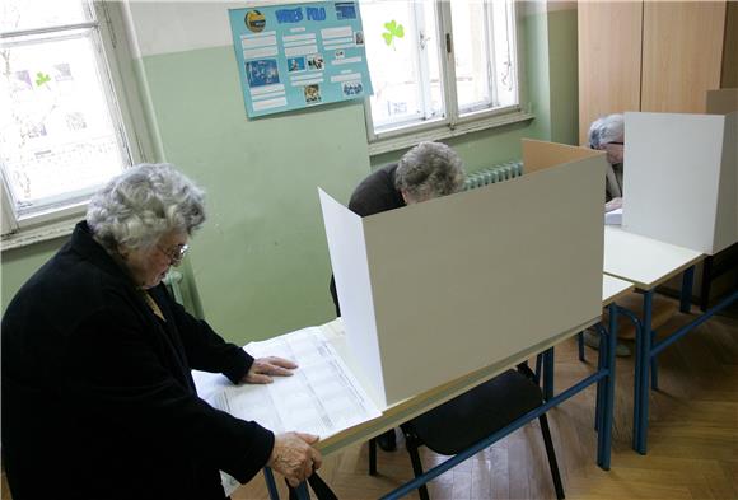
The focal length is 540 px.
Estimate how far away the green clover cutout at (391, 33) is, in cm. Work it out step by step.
Edge pixels: (393, 19), (393, 48)
Real size ≈ 17.0 cm
Size in the image = 48 - 19 = 29 px
Depth = focal length * real size / size in the image = 540 * 17.0 / 29 = 316.6 cm
